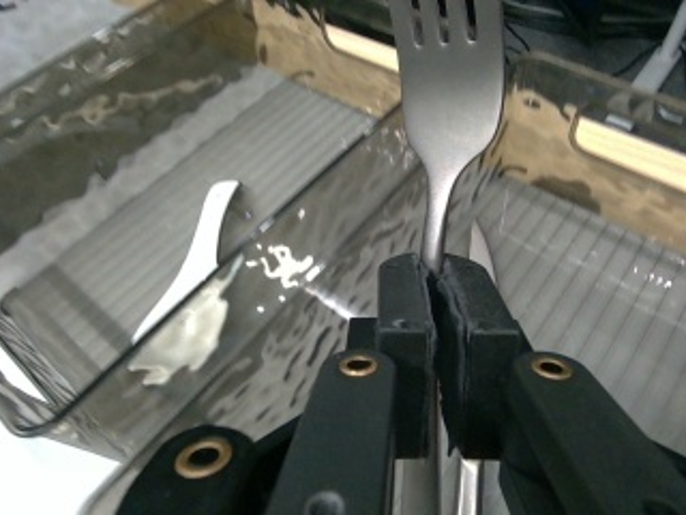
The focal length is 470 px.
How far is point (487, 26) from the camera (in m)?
0.10
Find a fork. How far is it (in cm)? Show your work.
Position in the image: (449, 41)
Edges: (407, 136), (493, 131)
Size in the image = √((493 - 407)² + (136 - 131)²) = 86 px
True size ≈ 2.0 cm
Depth = focal length × true size / size in the image = 470 × 2.0 / 86 = 10.9 cm
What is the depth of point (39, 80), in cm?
25.6
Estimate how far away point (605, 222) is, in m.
0.26
